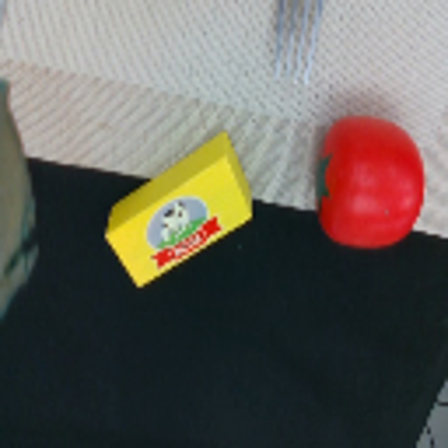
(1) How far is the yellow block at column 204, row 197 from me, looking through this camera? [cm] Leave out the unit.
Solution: 24.5
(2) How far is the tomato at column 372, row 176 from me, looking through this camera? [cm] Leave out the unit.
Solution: 21.9
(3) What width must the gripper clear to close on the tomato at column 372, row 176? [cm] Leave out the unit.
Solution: 5.1
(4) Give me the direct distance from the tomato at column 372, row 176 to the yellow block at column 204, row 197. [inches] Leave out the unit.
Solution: 3.6
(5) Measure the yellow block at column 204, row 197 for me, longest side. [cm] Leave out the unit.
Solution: 8.2
